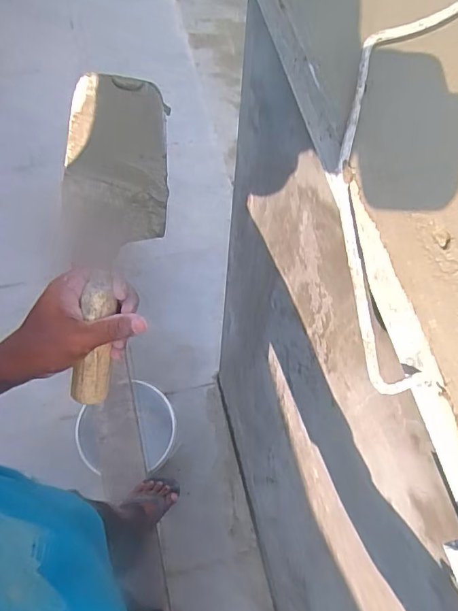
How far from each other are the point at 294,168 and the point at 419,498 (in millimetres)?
255

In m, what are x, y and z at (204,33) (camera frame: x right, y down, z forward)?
(-0.122, -1.339, 2.236)

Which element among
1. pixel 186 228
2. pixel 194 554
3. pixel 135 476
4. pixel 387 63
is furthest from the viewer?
pixel 186 228

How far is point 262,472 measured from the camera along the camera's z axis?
102.0cm

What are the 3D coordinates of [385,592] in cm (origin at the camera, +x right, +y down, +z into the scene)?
(13.1, 24.0, 37.9)

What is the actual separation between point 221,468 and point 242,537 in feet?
0.720

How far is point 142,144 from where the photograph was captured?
37.2 centimetres

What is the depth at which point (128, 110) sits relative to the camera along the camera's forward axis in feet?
1.194

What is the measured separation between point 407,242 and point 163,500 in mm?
1095

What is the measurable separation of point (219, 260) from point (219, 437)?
0.671 meters

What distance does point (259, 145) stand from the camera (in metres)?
0.475

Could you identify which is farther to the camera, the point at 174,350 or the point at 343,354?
the point at 174,350

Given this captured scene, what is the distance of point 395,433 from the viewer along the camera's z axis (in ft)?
0.970

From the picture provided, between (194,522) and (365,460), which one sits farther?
(194,522)

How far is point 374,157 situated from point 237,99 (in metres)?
1.890

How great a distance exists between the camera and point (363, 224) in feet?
0.756

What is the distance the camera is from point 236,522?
1.470 metres

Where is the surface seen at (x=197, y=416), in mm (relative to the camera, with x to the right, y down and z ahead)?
(-112, 392, 1611)

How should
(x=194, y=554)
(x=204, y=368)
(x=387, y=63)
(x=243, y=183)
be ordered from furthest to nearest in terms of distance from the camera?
1. (x=204, y=368)
2. (x=194, y=554)
3. (x=243, y=183)
4. (x=387, y=63)

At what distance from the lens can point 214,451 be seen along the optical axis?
5.140 feet

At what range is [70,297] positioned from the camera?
0.380 metres

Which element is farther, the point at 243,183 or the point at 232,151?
the point at 232,151

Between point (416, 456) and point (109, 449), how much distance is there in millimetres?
1105
